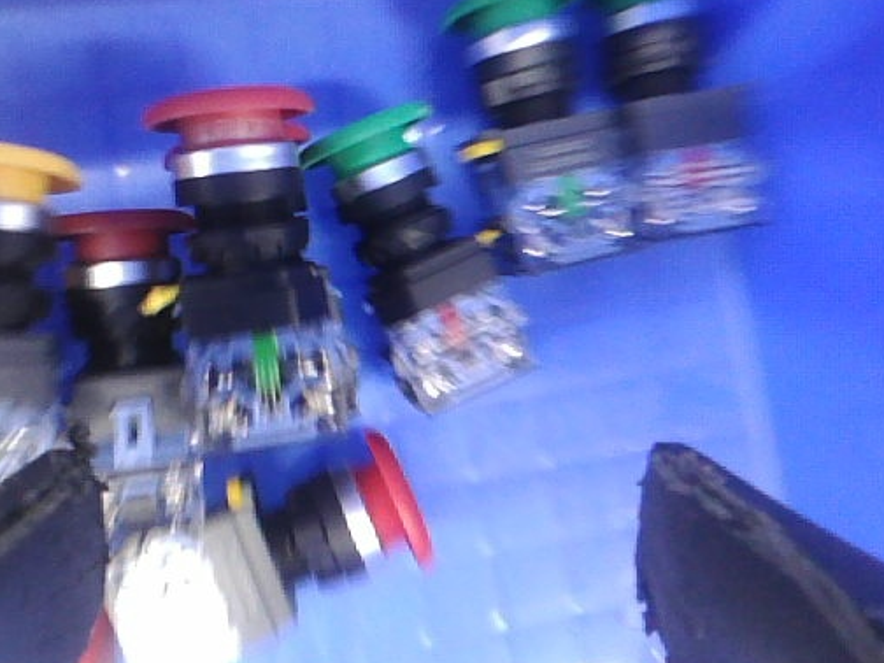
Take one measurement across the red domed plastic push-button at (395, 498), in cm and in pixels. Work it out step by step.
Physical size ~ 1.2 cm
Endpoints: (369, 510), (412, 492)
Size in the image = sqrt((412 - 369)**2 + (510 - 492)**2) = 47 px
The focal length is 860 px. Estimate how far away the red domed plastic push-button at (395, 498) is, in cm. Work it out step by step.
Depth = focal length * physical size / size in the image = 860 * 1.2 / 47 = 22.0 cm
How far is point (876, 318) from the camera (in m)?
0.217
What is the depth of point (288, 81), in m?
0.245
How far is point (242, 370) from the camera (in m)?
0.189
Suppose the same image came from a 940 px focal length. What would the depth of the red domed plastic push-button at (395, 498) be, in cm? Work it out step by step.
Depth = focal length * physical size / size in the image = 940 * 1.2 / 47 = 24.0 cm
